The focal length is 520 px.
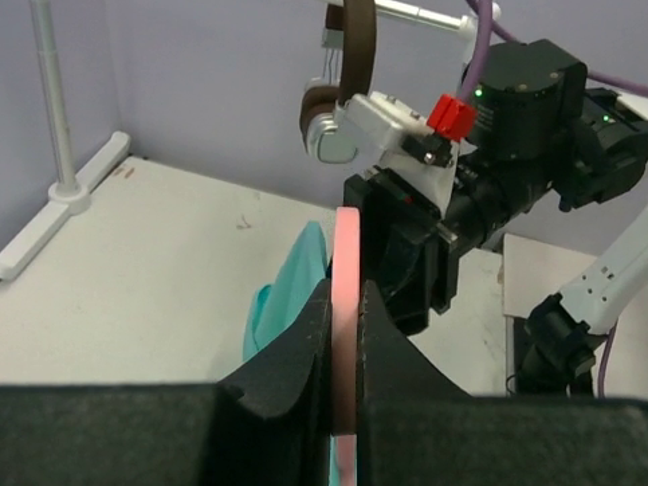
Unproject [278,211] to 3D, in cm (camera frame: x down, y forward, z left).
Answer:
(-5.5, 92.3, 7.8)

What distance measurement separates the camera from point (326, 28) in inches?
24.38

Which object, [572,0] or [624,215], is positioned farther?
[624,215]

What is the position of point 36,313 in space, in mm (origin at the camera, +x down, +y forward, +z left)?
(91, 717, 372)

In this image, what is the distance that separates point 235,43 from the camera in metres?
0.844

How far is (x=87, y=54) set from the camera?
33.76 inches

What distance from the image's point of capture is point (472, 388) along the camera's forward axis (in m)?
0.703

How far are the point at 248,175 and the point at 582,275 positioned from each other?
0.629 meters

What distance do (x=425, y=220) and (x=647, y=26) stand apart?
601 mm

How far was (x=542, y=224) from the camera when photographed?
90.7cm

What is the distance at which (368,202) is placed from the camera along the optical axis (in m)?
0.325

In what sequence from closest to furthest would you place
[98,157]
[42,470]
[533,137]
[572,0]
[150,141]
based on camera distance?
[42,470] → [533,137] → [572,0] → [98,157] → [150,141]

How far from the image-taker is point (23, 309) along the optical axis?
720 millimetres

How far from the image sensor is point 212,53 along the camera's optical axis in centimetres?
86.6

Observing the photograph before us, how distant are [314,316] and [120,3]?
902 mm

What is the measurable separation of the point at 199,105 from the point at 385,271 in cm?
71.1

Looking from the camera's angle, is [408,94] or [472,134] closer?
[472,134]

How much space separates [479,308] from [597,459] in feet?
2.678

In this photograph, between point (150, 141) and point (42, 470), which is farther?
point (150, 141)

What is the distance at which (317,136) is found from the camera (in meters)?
0.616

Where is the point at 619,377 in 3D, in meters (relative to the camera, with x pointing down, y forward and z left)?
(0.199, 0.734, -0.434)

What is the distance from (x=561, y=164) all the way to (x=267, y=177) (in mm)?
696

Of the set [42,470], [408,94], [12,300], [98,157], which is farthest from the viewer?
[98,157]
